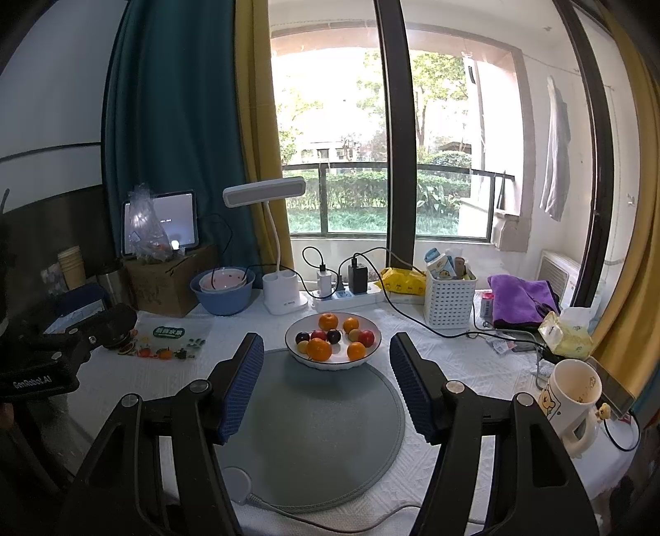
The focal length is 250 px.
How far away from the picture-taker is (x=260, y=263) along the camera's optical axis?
2.222ft

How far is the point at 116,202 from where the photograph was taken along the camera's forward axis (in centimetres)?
53.6

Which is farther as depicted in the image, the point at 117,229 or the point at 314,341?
the point at 117,229

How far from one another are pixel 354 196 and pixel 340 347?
171.4cm

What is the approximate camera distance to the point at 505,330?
0.414 m

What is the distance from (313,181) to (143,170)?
1.525 metres

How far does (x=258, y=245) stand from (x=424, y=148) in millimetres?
1744

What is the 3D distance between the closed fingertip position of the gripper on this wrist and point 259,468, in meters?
0.244

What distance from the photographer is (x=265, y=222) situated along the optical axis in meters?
0.603

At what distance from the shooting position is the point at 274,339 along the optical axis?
50.0cm

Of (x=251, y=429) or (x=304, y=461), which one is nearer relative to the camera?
(x=304, y=461)

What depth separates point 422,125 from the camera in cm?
167.8

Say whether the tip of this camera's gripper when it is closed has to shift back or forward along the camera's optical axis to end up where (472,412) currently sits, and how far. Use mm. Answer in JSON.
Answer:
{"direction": "back", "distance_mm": 69}

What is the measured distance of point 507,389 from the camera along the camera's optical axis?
300mm

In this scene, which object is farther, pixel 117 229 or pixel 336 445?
pixel 117 229

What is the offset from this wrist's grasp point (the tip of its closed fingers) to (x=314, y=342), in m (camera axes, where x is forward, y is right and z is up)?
(0.287, -0.021, -0.085)

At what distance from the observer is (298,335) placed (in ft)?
1.514

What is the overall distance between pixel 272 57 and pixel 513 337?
810 mm

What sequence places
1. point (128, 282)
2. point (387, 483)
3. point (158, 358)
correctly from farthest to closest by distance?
point (128, 282), point (158, 358), point (387, 483)

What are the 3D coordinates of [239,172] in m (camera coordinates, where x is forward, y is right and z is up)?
(0.553, -0.207, 0.233)

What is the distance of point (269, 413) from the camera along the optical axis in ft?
1.045

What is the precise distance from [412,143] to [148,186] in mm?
763

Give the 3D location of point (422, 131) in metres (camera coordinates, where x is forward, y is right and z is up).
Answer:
(1.702, 0.763, 1.106)

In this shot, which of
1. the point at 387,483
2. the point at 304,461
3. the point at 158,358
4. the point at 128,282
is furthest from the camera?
the point at 128,282

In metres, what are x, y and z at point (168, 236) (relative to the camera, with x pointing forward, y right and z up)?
(0.624, -0.455, 0.097)

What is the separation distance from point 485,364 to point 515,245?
2.020 metres

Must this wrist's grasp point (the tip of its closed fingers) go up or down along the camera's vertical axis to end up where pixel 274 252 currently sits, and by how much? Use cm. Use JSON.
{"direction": "up", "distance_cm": 8.3}
